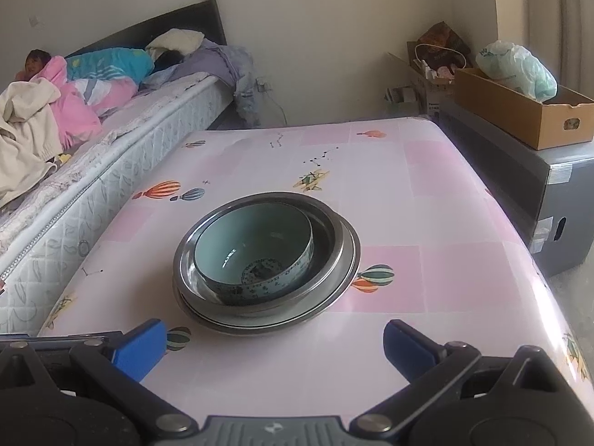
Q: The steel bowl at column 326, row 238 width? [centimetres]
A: 17 centimetres
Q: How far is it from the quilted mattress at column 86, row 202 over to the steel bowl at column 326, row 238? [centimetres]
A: 73 centimetres
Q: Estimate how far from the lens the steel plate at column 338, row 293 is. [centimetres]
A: 29 centimetres
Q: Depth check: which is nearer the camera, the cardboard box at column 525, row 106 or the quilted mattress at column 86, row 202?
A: The cardboard box
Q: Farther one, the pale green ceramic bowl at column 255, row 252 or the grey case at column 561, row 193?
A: The grey case
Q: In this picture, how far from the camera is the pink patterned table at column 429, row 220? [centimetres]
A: 40 centimetres
